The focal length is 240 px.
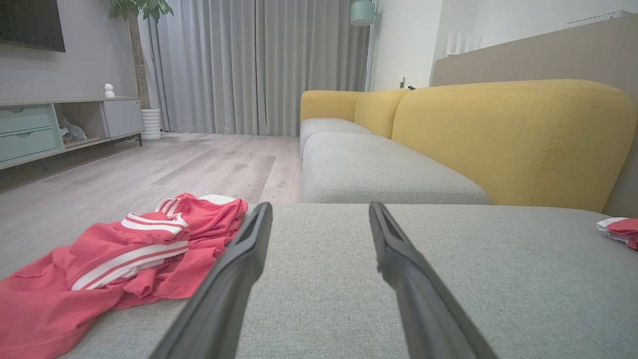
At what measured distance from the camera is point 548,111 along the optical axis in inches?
25.21

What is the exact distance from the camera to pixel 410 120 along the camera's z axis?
1427 mm

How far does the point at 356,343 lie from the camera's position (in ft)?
0.682

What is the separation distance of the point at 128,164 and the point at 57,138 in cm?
45.5

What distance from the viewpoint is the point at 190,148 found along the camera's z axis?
258.4cm

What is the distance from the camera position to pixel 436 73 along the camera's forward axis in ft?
5.694

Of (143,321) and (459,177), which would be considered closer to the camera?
(143,321)

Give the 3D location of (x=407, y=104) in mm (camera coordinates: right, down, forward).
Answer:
(548, -528, 1501)

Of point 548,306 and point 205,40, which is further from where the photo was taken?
point 205,40

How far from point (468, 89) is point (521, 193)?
51.2 centimetres

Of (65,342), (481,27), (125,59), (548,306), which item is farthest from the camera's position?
(125,59)

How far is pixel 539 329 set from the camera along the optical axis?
222 millimetres

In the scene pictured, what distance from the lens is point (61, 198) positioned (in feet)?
4.244

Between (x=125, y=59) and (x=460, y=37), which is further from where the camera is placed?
(x=125, y=59)

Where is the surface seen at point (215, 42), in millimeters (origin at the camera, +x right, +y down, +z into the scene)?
(-1403, -2003, 3234)

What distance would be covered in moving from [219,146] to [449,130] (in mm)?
2418

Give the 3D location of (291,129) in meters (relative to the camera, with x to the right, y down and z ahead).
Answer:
(-0.421, -0.929, 3.718)

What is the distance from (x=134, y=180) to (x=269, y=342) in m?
1.862

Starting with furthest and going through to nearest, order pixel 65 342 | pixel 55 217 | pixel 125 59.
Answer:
pixel 125 59
pixel 55 217
pixel 65 342

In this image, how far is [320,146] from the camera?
3.975 feet

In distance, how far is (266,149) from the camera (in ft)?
8.831

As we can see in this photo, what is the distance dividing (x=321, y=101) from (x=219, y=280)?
10.044ft

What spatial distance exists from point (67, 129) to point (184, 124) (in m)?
1.762
